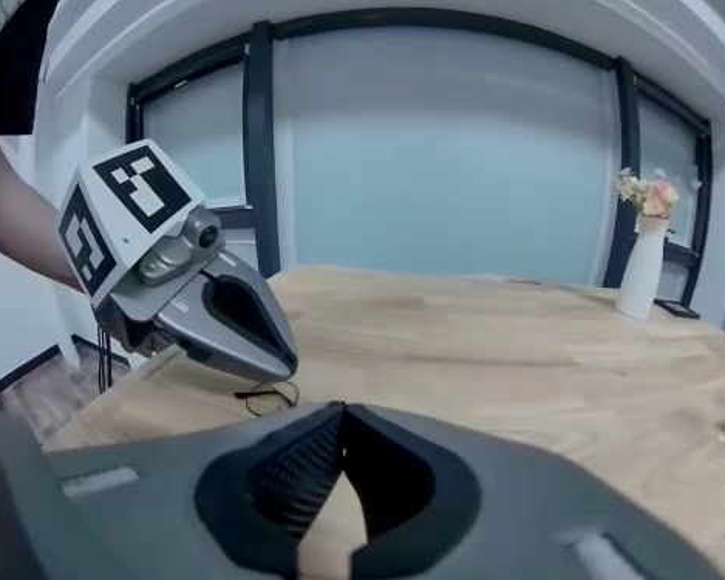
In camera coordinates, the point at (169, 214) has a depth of 11.4 cm.
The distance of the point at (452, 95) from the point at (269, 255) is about 105.7 cm.
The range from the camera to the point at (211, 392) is 20.5 cm.
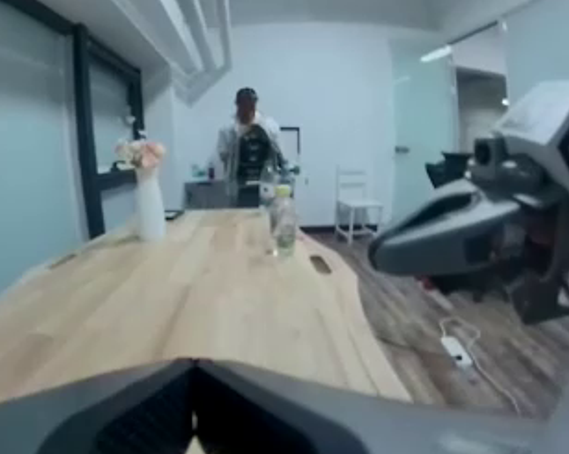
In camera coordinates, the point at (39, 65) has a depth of 83.6 cm.
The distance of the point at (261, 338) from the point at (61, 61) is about 161.2 cm.
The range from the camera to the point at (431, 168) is 208.4 cm.
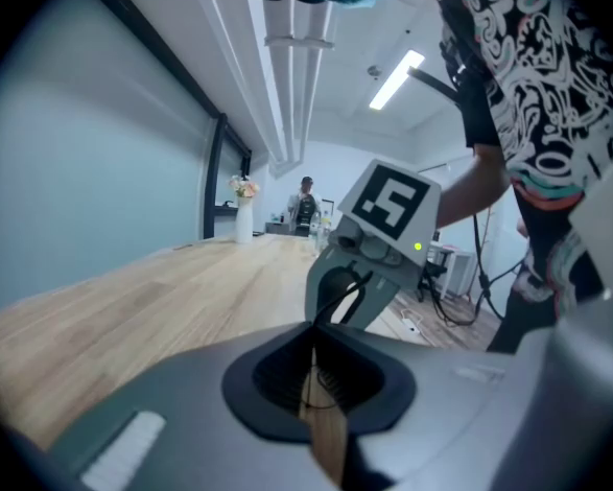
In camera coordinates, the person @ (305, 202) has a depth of 226.1 cm.
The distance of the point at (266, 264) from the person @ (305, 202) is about 189.4 cm.
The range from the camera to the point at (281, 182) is 317.1 cm.
